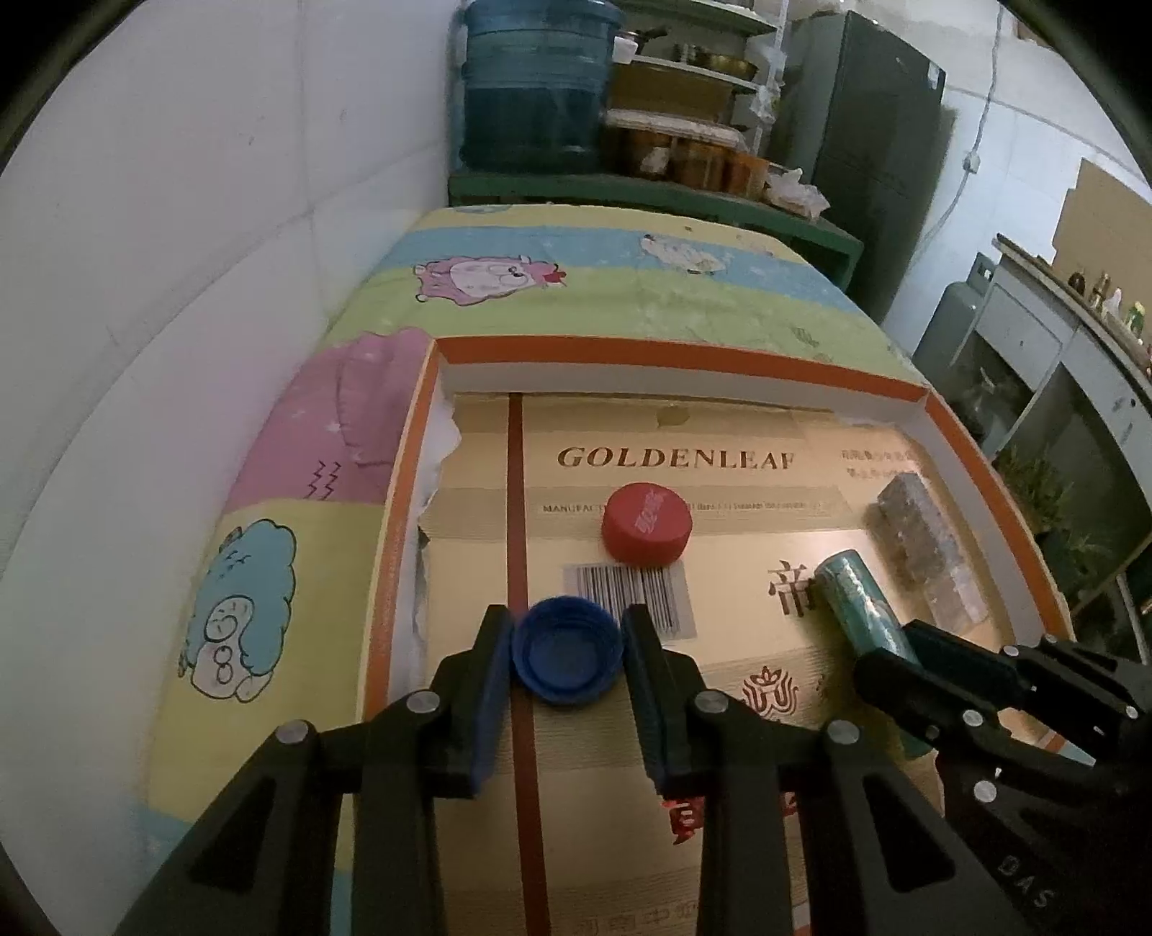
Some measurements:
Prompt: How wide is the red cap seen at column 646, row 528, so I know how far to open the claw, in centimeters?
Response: approximately 2.9 cm

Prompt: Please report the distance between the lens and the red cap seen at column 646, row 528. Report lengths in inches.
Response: approximately 5.5 in

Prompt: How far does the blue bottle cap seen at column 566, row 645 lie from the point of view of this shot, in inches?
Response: approximately 4.7 in

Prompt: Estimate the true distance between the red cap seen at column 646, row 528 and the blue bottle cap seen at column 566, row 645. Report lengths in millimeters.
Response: approximately 45 mm

